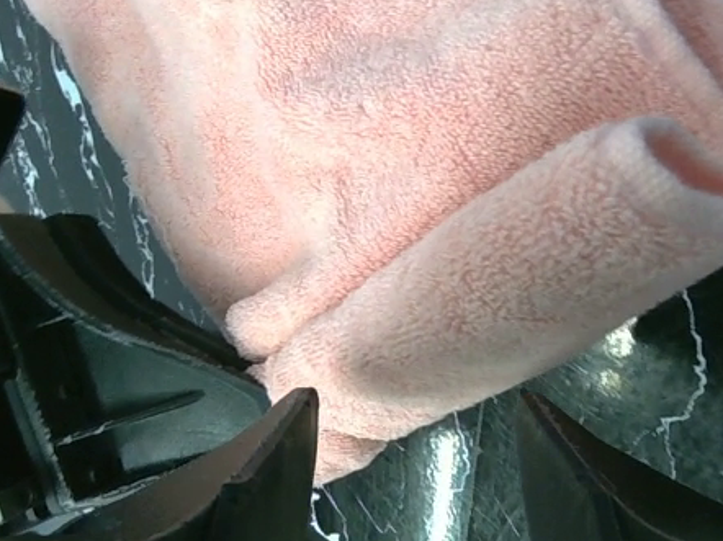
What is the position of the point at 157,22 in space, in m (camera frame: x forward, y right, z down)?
(0.213, -0.063, -0.077)

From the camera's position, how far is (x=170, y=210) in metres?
0.233

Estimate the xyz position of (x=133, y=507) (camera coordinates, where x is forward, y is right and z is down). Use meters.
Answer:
(0.082, -0.029, 0.030)

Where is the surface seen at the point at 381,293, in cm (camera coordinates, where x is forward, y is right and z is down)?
(15.9, 0.5, 0.6)

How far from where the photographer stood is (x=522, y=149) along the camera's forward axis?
14.1 cm

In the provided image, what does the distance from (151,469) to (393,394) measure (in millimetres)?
100

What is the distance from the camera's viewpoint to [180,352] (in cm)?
21.3

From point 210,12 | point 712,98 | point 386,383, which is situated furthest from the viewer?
point 210,12

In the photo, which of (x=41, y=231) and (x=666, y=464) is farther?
(x=41, y=231)

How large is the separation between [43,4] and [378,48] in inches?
6.19

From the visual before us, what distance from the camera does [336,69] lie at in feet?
0.557

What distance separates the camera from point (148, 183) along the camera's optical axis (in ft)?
0.788

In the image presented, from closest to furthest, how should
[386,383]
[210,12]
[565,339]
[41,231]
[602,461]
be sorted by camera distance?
[602,461], [565,339], [386,383], [210,12], [41,231]

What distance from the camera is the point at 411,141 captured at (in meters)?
0.157

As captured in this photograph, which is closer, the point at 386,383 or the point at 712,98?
the point at 712,98

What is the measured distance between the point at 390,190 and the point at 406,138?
0.014 meters

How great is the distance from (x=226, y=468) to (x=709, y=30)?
11.7cm

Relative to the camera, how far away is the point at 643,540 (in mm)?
62

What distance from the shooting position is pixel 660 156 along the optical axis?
0.359ft

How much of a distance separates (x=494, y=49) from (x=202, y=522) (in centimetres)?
11.0

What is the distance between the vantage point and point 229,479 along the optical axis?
91mm

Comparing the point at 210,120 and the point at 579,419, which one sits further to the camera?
the point at 210,120

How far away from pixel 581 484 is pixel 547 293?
52 millimetres
